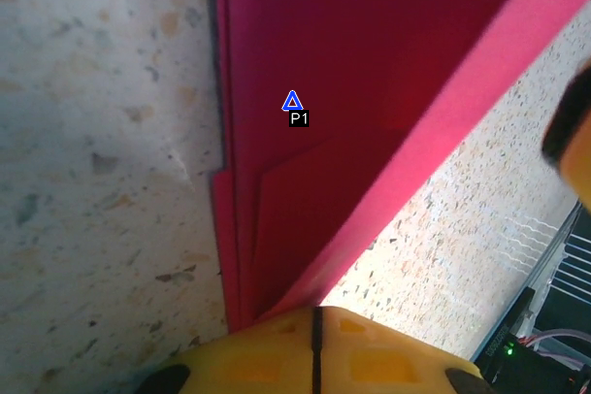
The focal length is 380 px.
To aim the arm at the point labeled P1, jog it 0.3cm left and 6.0cm up.
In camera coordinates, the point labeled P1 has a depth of 5.3cm.
